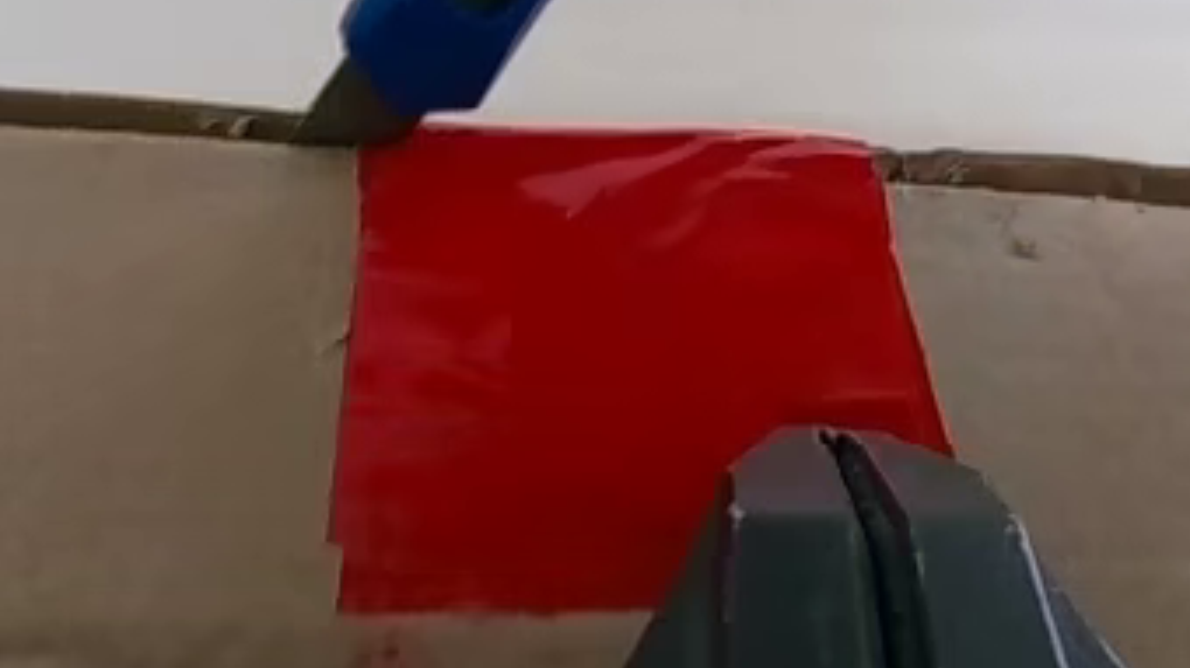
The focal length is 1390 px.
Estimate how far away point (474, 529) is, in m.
0.10
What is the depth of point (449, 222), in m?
0.12
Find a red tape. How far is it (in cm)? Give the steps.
Position in the image: (603, 361)
Edges: (344, 370), (925, 370)
Span in the image = 925 - 344 = 581 px
True span ~ 4.6 cm
Depth = focal length * true span / span in the image = 1390 * 4.6 / 581 = 11.0 cm
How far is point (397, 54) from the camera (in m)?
0.12
